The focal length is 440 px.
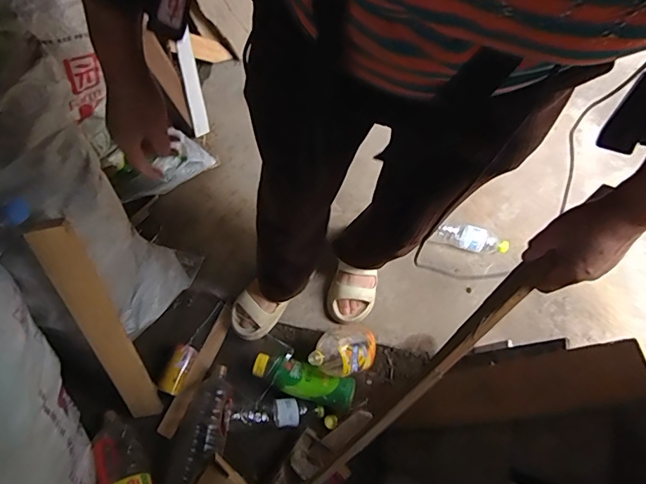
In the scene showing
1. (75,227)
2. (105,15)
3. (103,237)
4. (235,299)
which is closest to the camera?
(105,15)

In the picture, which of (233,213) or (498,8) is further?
(233,213)

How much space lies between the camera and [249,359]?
3.461 ft

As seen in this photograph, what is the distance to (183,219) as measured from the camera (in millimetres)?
1192

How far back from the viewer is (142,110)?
18.82 inches

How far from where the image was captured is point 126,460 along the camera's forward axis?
2.921ft

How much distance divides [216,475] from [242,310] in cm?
37.5

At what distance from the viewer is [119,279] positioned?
83.4 centimetres

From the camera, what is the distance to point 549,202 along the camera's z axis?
1.24 metres

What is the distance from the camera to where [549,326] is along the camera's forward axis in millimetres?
1167

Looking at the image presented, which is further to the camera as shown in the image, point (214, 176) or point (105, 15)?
point (214, 176)

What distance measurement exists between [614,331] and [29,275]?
4.359 feet

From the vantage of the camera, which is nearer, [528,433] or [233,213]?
[528,433]

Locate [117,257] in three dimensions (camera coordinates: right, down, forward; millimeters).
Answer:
(-399, 30, 818)

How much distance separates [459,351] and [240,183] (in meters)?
0.85

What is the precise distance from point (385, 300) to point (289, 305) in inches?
9.61

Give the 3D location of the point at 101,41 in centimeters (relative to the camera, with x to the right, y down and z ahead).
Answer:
(-22.1, -19.9, 42.5)

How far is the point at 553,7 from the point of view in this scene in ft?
0.77

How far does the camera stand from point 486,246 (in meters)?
1.17

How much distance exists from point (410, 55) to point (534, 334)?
3.293 ft

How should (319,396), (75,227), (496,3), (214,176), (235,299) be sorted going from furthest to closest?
(214,176) → (235,299) → (319,396) → (75,227) → (496,3)

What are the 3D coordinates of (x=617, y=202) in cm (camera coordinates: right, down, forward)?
(27.8, -3.7, 44.6)

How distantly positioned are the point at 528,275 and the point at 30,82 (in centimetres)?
73.6
